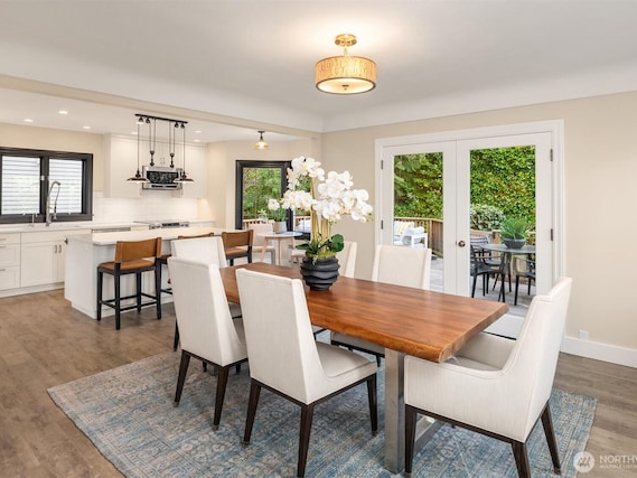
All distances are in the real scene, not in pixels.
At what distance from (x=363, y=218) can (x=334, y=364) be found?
0.87m

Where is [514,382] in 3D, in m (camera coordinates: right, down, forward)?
(0.79, 0.58, 1.67)

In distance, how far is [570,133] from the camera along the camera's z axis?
3.62 m

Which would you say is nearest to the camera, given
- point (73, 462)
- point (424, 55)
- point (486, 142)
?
point (73, 462)

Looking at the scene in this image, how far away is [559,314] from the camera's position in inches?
71.3

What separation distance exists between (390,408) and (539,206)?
108 inches

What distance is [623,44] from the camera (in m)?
2.89

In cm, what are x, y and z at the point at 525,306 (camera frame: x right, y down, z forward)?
(199, 65, 397)

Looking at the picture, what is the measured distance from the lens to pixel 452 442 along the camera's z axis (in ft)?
7.42

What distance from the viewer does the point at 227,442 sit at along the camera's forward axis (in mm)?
2253

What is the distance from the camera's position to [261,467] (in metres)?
2.04

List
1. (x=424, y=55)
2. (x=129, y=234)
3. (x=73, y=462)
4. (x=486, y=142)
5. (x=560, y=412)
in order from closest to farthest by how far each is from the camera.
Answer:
1. (x=73, y=462)
2. (x=560, y=412)
3. (x=424, y=55)
4. (x=486, y=142)
5. (x=129, y=234)

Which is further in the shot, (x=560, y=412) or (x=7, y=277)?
(x=7, y=277)

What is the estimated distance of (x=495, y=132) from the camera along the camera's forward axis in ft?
13.2

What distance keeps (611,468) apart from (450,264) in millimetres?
2520

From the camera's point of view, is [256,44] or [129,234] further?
[129,234]

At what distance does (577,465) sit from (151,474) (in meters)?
2.10

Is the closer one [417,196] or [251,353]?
[251,353]

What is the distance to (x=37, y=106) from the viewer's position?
4.76 metres

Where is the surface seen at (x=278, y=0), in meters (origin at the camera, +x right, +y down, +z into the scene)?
(-0.22, -1.32, 2.28)

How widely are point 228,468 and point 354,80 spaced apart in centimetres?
227

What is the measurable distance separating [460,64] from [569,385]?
2.60m

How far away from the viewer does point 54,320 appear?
4465 millimetres
